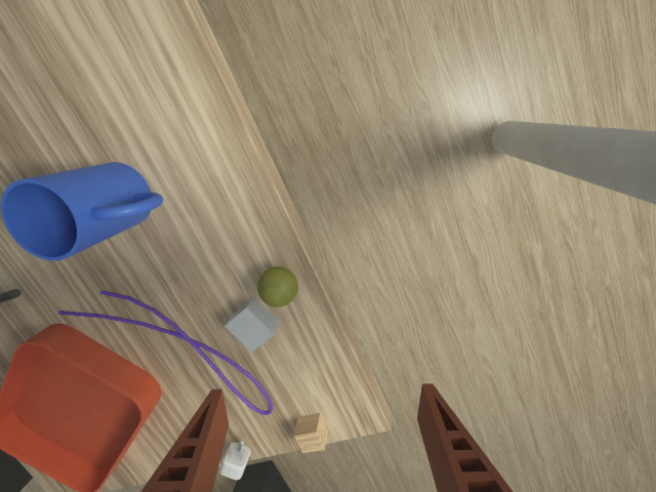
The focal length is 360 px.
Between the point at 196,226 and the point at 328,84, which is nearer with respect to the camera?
the point at 196,226

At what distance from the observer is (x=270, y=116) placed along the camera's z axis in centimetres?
109.1

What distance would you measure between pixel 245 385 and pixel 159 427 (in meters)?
0.150

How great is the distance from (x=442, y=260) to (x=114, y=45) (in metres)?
1.061

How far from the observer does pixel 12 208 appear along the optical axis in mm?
280

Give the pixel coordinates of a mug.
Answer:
(85, 199)

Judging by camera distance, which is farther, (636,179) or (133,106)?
(636,179)

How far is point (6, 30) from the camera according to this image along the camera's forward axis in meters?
0.318

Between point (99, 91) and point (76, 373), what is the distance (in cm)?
34.5

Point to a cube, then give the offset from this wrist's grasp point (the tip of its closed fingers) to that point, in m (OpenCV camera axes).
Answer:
[311, 433], offset (-0.017, 0.155, 0.278)

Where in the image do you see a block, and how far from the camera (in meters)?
(252, 324), 0.367 meters

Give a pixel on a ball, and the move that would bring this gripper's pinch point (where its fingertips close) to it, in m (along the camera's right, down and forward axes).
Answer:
(277,286), offset (-0.045, -0.018, 0.207)

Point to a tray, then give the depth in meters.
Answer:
(73, 406), 0.474 meters

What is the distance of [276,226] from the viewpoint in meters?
0.351

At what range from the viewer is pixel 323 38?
0.999m

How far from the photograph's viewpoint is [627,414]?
129.7 cm

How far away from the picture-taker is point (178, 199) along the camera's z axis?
35.4cm

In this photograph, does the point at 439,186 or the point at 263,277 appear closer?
the point at 263,277

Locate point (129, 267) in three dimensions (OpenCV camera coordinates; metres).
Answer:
(-0.216, 0.023, 0.389)

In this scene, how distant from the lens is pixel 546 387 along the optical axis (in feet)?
4.268

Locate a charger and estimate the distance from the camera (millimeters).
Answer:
(235, 460), 438 millimeters

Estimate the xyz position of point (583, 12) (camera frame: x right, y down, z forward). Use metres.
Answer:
(0.646, -0.590, 0.905)

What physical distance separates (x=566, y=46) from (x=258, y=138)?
100.0cm
